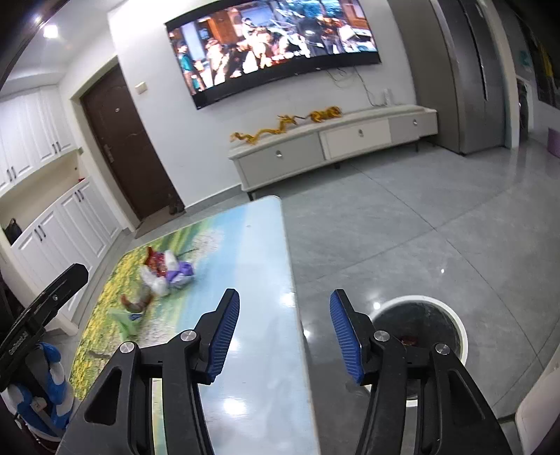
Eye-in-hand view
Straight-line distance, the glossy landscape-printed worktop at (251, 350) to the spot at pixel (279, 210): 30.1 cm.
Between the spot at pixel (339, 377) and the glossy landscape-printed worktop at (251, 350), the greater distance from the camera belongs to the spot at pixel (339, 377).
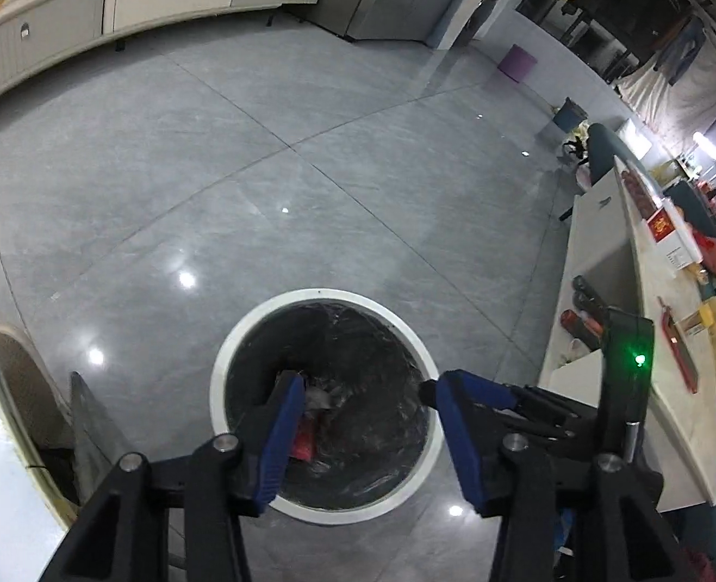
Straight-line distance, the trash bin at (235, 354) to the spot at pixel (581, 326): 76.0 cm.
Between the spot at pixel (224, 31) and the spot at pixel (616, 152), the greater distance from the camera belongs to the spot at pixel (616, 152).
